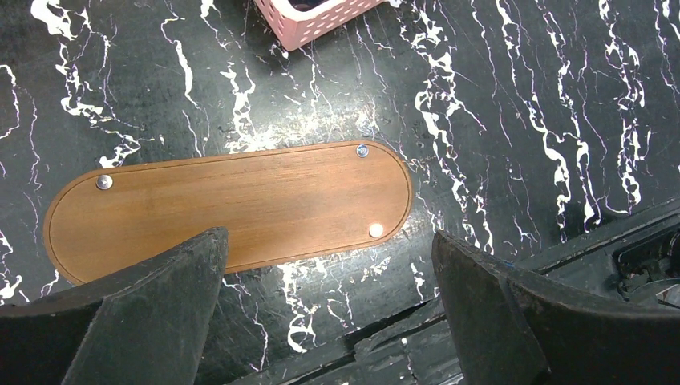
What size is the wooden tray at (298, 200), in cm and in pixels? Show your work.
Real size ≈ 31.5 cm
Edge pixels: (44, 234), (412, 193)
Size in pixels = √((412 − 44)² + (234 − 193)²) = 370 px
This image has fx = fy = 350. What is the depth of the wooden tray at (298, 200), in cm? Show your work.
Distance from the camera = focal length × real size ÷ size in pixels = 350 × 31.5 ÷ 370 = 29.8 cm
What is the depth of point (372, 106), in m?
0.36
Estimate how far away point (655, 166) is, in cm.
45.1
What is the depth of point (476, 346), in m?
0.10
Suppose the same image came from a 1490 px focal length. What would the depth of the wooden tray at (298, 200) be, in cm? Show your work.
Distance from the camera = focal length × real size ÷ size in pixels = 1490 × 31.5 ÷ 370 = 126.9 cm
